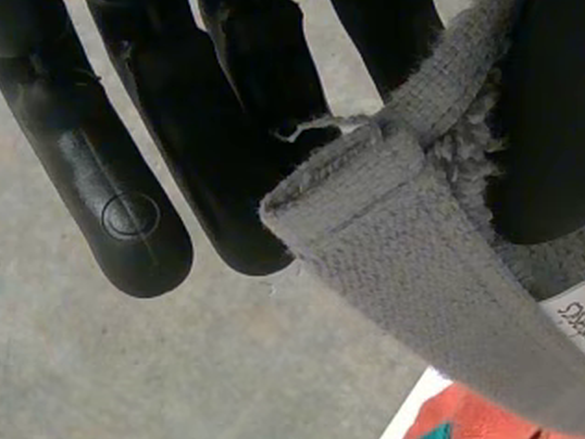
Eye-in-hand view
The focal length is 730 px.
[INFO] the spot at (211, 397) depth: 65.7 cm
[INFO] the spot at (62, 239) to the spot at (211, 397) dist: 19.2 cm
[INFO] Distance (the spot at (130, 369), the spot at (0, 378)): 11.2 cm
[INFO] sensor-to-spot at (199, 334) distance: 65.5 cm
[INFO] line length the spot at (26, 391) to the spot at (199, 334): 15.9 cm
